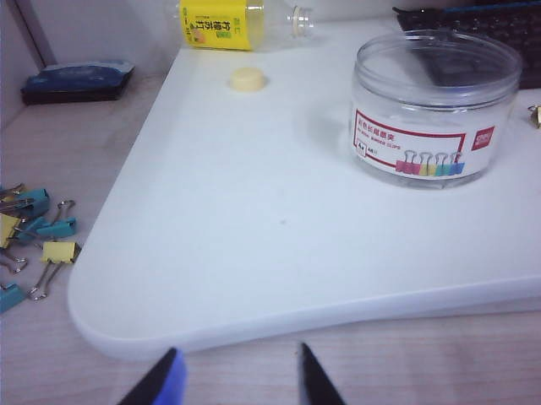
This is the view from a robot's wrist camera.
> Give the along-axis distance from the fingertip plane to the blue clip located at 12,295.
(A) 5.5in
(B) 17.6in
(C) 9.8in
A
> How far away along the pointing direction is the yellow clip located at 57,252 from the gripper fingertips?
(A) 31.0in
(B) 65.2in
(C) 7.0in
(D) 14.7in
C
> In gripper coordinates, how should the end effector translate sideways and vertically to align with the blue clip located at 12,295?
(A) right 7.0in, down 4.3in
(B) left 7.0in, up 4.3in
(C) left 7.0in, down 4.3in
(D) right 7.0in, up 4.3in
C
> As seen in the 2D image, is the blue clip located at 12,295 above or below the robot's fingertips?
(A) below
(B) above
B
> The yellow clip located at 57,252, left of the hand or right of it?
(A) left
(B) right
A
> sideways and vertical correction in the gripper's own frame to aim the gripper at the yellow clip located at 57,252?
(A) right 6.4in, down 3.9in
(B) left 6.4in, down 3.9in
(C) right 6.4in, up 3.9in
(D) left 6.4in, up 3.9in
B
